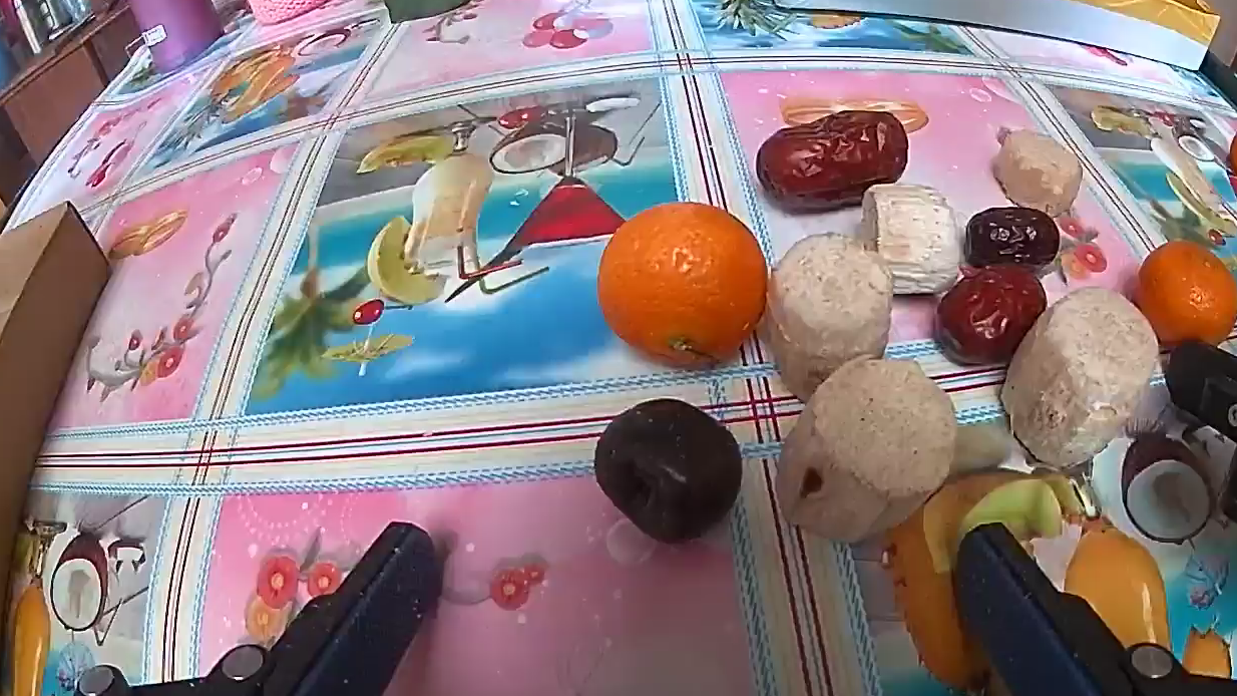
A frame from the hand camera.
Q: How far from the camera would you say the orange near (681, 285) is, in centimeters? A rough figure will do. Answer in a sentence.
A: In this image, the depth of the orange near (681, 285) is roughly 12 cm.
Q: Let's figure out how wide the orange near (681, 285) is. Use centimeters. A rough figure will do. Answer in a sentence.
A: From the image, the width of the orange near (681, 285) is estimated at 3 cm.
